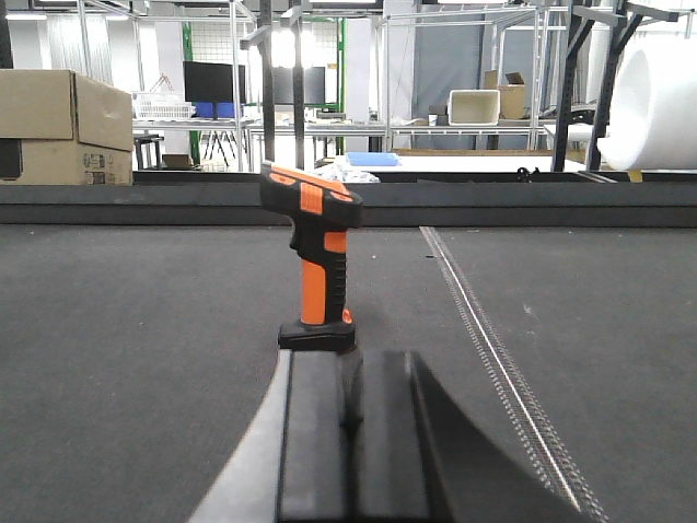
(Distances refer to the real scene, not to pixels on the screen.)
| point <224, 205> to point <383, 219> straight line | 296 mm |
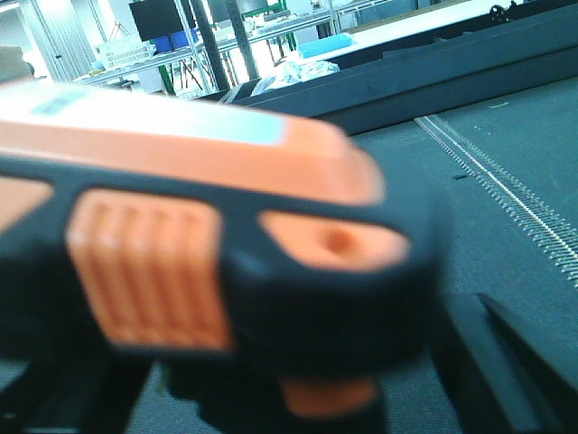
| point <368, 172> to point <148, 99> straight line | 48 mm |
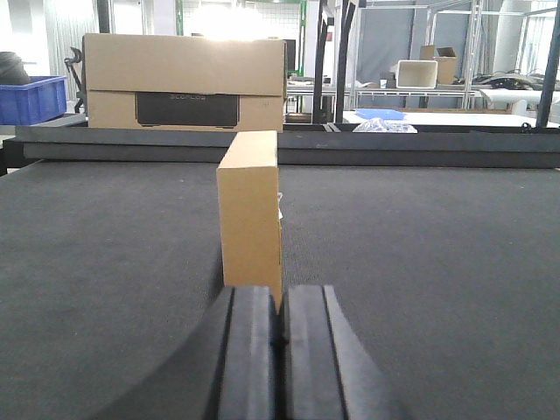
| point <132, 199> to point <125, 208> straight line | 51 mm |
